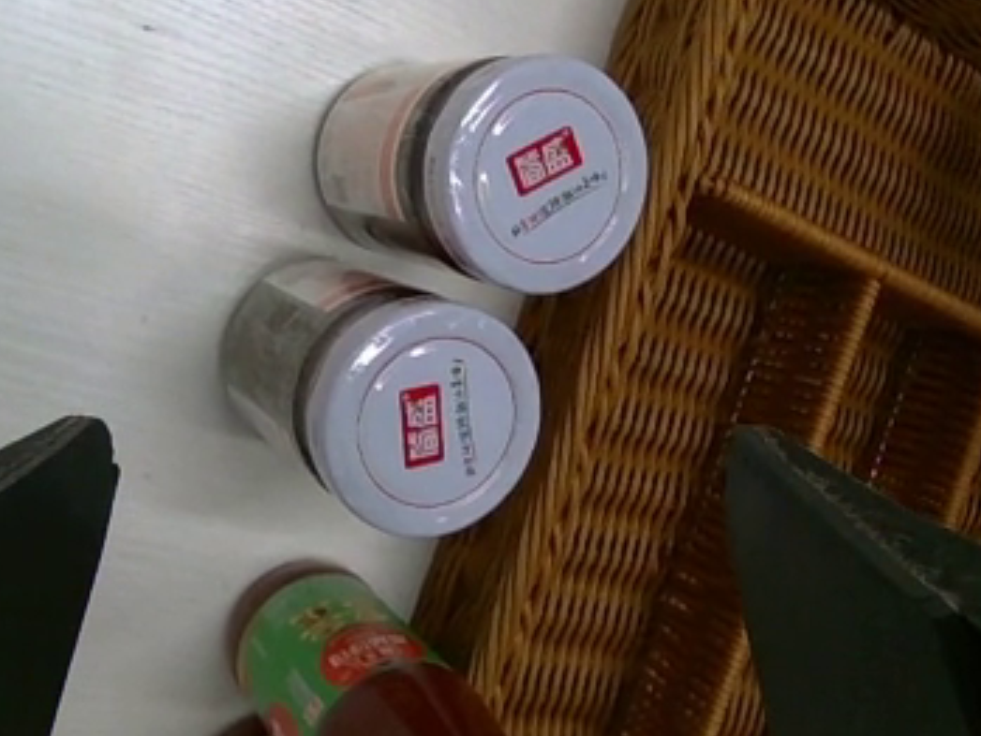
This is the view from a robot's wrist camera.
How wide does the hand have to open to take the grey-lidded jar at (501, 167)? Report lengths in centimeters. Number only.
5.5

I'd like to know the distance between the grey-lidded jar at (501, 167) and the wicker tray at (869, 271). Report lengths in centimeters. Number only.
17.4

